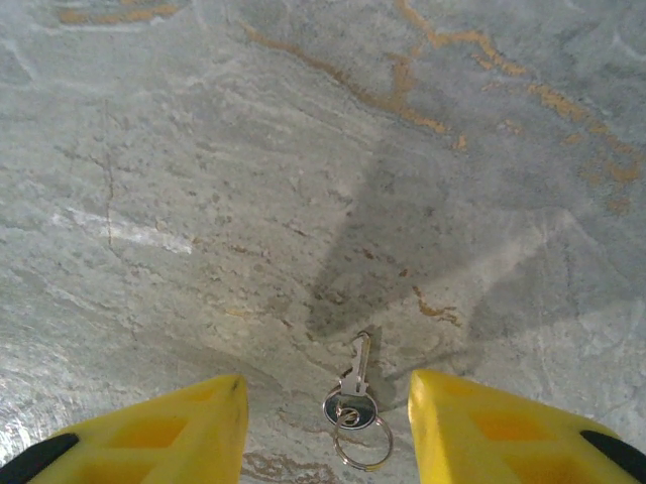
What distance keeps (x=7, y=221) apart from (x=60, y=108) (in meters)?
0.030

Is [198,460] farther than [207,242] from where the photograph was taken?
No

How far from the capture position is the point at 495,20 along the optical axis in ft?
0.233

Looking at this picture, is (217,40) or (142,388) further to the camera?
(142,388)

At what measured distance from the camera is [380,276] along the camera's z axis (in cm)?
9.1

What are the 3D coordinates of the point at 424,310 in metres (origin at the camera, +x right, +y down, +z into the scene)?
(0.024, 0.016, 0.095)

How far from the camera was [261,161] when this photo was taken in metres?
0.081

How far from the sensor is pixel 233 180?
8.3 centimetres

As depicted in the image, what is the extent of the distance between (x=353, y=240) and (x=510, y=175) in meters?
0.036

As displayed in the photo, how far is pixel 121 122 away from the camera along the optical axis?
0.258 feet

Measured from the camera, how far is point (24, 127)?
0.259 feet

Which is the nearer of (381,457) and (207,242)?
(207,242)

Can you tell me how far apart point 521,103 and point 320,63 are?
40 mm

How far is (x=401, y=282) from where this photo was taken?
9.2 centimetres

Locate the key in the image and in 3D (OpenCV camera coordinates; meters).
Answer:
(352, 383), at (0.007, 0.037, 0.103)

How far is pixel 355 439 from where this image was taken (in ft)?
0.364

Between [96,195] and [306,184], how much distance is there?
45 mm

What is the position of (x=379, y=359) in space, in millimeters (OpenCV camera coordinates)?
(14, 30, 100)
